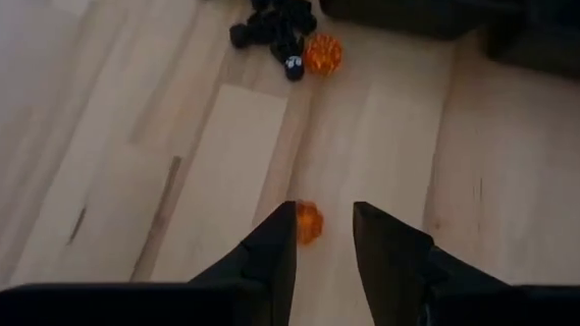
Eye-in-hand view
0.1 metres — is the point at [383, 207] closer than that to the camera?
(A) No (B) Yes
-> (A)
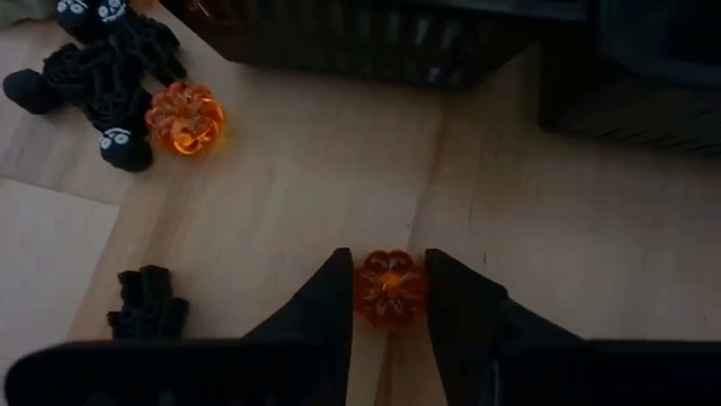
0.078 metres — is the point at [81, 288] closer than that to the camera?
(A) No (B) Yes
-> (A)
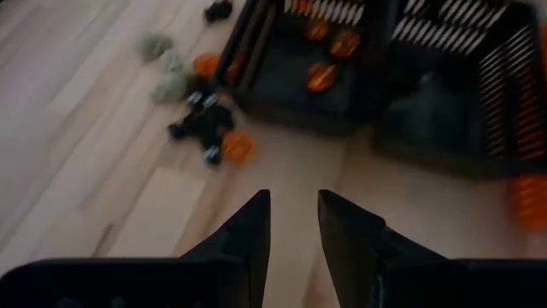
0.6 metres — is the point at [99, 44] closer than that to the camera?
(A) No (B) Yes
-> (B)
